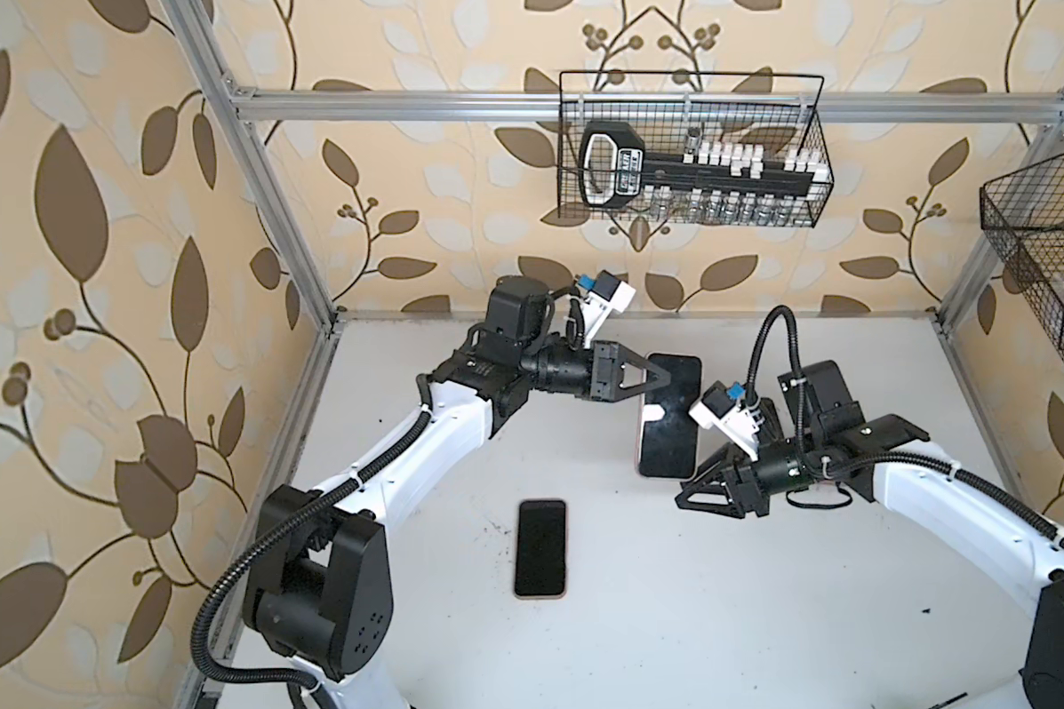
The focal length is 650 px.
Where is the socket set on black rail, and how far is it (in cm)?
(697, 184), 87.8 cm
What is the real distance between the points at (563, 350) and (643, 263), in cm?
50.3
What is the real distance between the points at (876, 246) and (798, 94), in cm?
33.5
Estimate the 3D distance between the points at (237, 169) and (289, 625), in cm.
78.6
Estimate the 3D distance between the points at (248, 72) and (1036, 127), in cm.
113.2
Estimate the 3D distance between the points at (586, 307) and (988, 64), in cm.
67.5
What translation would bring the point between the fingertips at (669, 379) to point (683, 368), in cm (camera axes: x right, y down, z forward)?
1.6, -1.3, 0.6
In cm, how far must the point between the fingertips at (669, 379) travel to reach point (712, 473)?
11.7
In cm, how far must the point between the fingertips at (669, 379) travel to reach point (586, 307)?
12.7
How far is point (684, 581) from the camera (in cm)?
90.9
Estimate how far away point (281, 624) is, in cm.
48.3
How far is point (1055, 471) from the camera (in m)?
0.975
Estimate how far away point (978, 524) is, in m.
0.514
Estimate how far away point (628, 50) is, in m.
0.887
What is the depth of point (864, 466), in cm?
60.7
